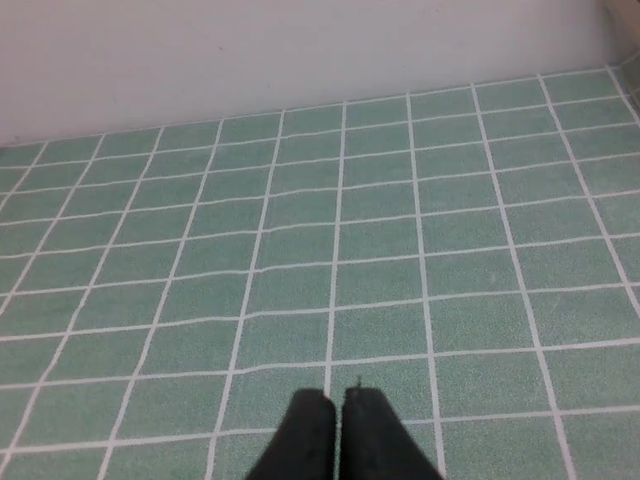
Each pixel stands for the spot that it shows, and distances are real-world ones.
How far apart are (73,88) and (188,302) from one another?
0.26 meters

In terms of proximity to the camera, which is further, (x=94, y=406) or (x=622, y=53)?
(x=622, y=53)

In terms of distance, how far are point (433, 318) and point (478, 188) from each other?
12.0cm

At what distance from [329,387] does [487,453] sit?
0.08 metres

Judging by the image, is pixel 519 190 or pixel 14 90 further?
pixel 14 90

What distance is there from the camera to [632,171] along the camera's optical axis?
1.469 feet

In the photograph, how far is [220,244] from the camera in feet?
1.46

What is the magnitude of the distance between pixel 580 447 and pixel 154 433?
178 millimetres

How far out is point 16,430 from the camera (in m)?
0.34

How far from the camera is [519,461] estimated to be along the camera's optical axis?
0.964ft

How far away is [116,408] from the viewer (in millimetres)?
347

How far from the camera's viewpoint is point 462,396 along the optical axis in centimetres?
32.4

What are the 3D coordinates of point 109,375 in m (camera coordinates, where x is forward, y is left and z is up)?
(0.366, 0.102, -0.066)

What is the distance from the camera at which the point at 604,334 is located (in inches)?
13.50

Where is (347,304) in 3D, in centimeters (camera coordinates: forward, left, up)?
(38.5, -1.4, -3.3)

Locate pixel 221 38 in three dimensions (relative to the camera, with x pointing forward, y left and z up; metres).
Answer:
(0.556, 0.072, 0.148)

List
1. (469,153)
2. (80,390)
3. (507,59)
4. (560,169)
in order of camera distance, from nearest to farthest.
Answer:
(80,390)
(560,169)
(469,153)
(507,59)

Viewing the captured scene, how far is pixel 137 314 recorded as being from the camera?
1.318 ft

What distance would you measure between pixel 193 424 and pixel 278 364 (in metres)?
0.05

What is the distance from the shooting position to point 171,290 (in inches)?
16.37

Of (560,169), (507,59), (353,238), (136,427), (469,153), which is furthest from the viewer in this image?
(507,59)

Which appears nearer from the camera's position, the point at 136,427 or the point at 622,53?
the point at 136,427

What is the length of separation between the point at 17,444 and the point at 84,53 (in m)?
0.33
